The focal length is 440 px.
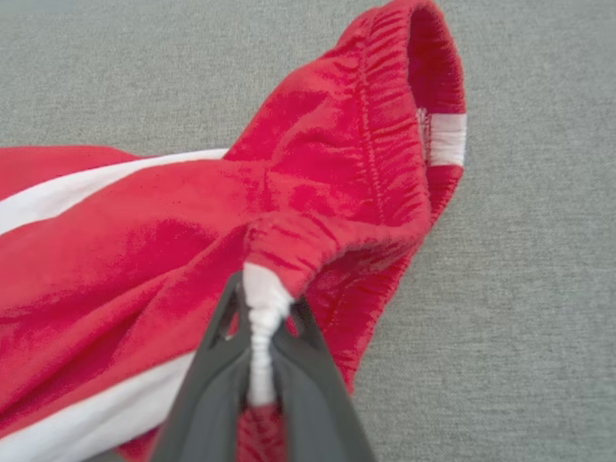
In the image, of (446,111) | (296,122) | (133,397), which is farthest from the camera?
(446,111)

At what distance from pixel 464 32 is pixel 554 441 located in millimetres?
208

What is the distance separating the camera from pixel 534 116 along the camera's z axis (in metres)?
0.227

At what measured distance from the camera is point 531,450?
15.7 cm

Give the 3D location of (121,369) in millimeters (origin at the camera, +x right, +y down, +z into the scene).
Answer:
(-57, 43, 127)

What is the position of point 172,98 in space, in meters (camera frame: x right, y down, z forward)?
(-0.075, -0.074, 0.237)

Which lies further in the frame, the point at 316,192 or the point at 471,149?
the point at 471,149

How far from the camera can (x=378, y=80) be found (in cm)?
14.0

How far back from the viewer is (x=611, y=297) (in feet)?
0.595

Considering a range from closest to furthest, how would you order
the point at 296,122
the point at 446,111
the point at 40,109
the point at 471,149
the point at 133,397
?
1. the point at 133,397
2. the point at 296,122
3. the point at 446,111
4. the point at 471,149
5. the point at 40,109

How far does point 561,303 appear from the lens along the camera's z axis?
0.180m

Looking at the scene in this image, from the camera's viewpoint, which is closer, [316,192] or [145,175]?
[316,192]

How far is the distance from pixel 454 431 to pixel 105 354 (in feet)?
0.407

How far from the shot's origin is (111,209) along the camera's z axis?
0.148 meters

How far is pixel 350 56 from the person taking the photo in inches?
5.91

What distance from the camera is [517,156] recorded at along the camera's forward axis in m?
0.214

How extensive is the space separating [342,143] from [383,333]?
77 mm

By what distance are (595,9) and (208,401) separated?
1.013 feet

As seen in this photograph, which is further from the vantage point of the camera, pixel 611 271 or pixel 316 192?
pixel 611 271

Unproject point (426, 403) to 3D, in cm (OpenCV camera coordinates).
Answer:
(4.2, 6.2, 16.3)

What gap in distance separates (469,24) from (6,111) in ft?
0.893

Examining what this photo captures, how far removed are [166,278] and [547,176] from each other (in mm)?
170

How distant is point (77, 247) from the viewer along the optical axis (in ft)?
0.464
